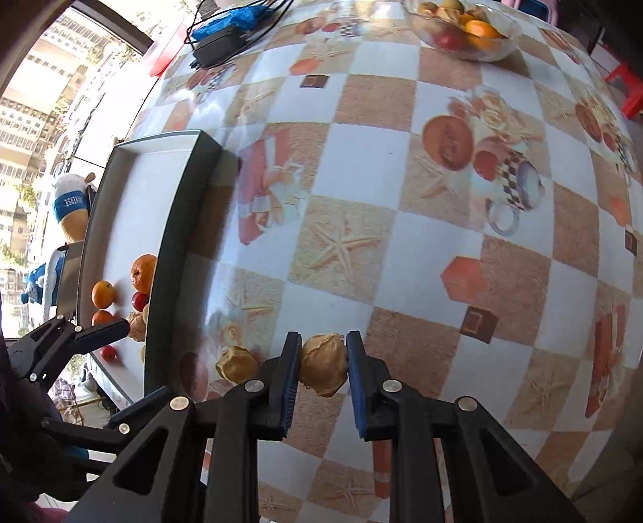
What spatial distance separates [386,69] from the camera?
0.165m

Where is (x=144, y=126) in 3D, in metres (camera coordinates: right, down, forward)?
(-0.274, -0.226, 0.253)

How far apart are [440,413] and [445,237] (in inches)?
4.56

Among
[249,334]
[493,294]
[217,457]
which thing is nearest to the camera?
[217,457]

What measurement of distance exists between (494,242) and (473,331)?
6.2 centimetres

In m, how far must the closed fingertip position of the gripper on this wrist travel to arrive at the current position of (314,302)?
0.044

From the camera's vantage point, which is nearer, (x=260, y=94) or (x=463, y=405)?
(x=463, y=405)

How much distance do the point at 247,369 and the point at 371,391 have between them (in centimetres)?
11.6

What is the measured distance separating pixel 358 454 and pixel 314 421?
0.147ft

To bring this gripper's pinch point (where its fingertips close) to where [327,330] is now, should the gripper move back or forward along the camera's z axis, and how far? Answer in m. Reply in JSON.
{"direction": "forward", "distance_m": 0.037}

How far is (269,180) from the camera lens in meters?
0.185

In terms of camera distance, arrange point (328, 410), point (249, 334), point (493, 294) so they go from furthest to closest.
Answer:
point (249, 334), point (328, 410), point (493, 294)

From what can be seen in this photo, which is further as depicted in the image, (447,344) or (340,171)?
(340,171)

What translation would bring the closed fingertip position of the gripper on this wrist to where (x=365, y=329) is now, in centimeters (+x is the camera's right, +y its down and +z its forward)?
(2.6, -0.1, 3.0)

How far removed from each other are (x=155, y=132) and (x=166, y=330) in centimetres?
27.2

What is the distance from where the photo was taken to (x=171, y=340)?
20.6 cm

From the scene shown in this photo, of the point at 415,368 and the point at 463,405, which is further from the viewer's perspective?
the point at 415,368

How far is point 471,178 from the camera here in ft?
0.473

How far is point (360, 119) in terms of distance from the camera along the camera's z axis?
0.552ft

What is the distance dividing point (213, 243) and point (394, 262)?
5.78 inches

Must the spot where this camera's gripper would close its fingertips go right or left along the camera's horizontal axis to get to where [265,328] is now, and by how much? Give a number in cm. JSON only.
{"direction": "left", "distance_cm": 4.5}

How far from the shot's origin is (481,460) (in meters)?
0.041

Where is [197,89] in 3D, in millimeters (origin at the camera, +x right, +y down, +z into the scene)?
(-170, -250, 232)

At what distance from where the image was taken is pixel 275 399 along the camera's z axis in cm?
7.4

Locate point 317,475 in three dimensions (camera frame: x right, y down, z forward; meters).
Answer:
(-0.005, 0.169, 0.159)

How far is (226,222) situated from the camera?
194 mm

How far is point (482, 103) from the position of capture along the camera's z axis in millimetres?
141
